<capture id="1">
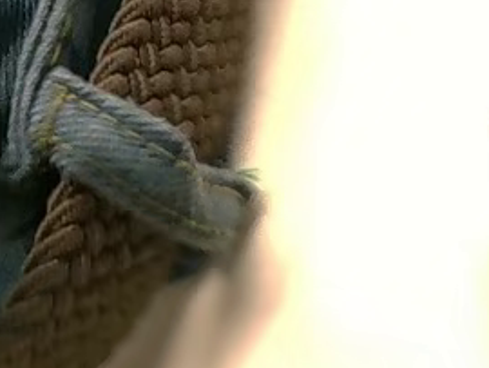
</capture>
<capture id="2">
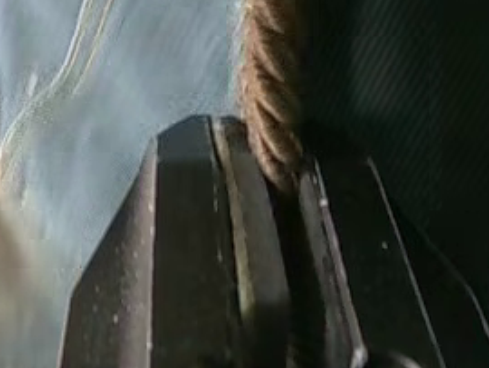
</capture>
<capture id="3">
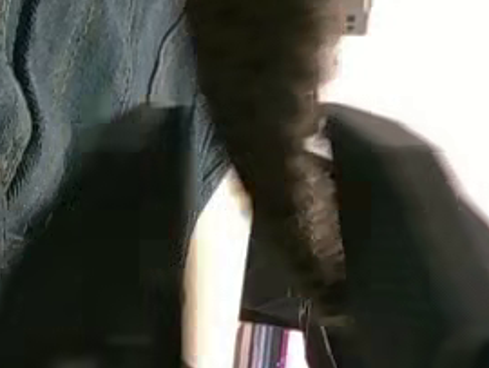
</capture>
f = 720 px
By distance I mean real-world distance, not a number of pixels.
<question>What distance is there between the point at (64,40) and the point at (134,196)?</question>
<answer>14.6 cm.</answer>
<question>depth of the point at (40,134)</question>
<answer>18.7 cm.</answer>
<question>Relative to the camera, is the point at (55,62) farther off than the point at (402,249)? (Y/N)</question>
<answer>Y.</answer>
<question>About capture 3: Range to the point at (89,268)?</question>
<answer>6.8 cm.</answer>
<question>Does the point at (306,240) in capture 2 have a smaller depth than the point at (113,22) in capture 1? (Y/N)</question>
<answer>Y.</answer>
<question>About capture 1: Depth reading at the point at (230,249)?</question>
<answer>12.9 cm.</answer>
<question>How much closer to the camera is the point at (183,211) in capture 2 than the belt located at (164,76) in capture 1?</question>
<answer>3.4 cm.</answer>
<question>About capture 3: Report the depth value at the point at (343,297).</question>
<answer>8.5 cm.</answer>
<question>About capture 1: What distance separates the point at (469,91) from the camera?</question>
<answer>13.0 cm.</answer>
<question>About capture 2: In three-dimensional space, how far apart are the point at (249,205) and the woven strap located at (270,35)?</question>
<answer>1.9 cm.</answer>
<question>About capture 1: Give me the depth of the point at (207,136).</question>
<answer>11.2 cm.</answer>
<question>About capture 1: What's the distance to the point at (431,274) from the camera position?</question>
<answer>12.0 cm.</answer>
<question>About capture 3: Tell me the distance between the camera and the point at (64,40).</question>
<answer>20.8 cm.</answer>
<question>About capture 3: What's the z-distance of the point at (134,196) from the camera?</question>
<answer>7.5 cm.</answer>
